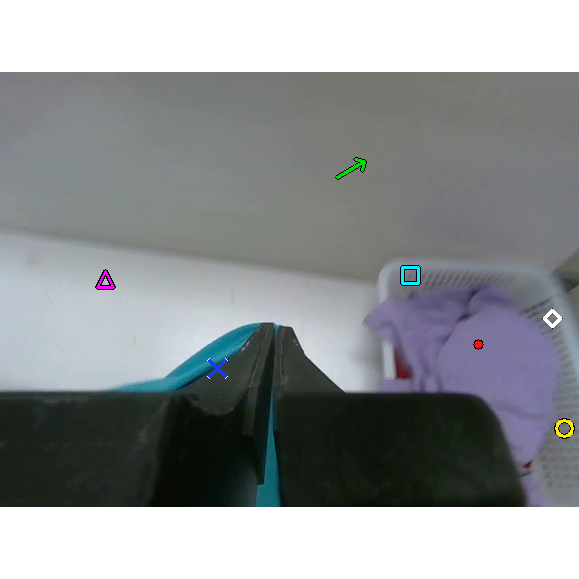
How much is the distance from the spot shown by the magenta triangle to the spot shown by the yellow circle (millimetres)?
739

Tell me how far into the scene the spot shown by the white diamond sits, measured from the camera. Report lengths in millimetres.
501

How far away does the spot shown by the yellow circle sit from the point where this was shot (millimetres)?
448

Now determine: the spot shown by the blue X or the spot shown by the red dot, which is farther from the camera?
spot shown by the red dot

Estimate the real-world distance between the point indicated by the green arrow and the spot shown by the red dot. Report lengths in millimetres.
287

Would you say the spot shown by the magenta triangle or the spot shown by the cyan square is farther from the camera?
spot shown by the magenta triangle

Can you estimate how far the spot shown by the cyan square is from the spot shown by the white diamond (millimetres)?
206

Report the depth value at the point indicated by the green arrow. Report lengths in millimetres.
412

